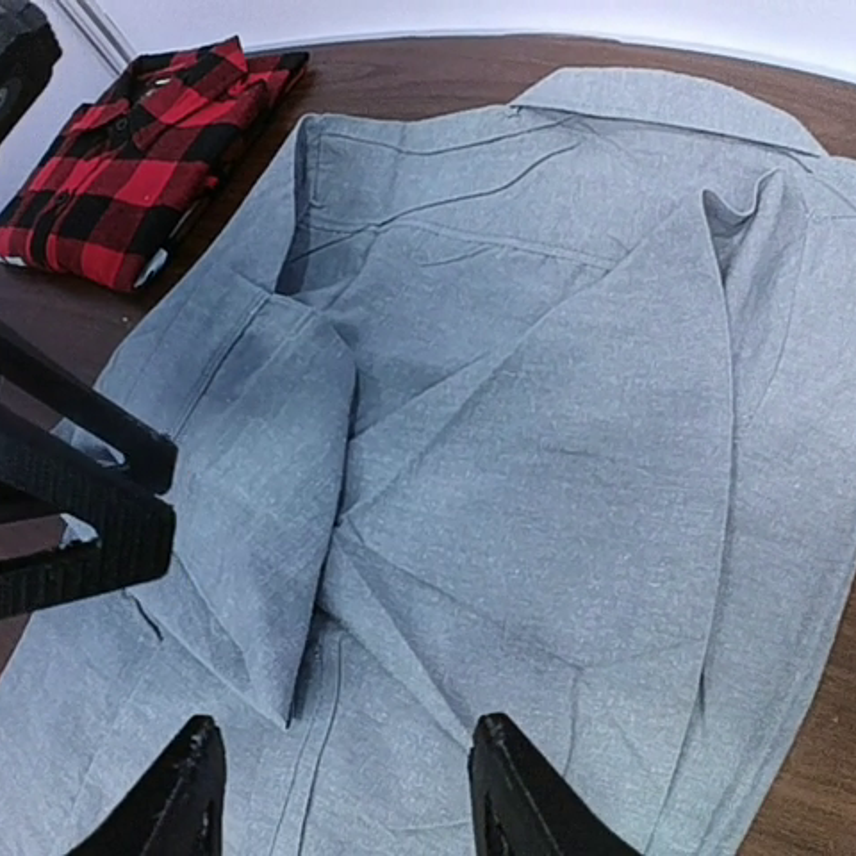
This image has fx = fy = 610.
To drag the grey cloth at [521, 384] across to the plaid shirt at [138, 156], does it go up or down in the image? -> up
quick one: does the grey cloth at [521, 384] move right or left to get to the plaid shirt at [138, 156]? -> left
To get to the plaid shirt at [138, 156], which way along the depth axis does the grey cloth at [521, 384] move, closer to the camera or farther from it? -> farther
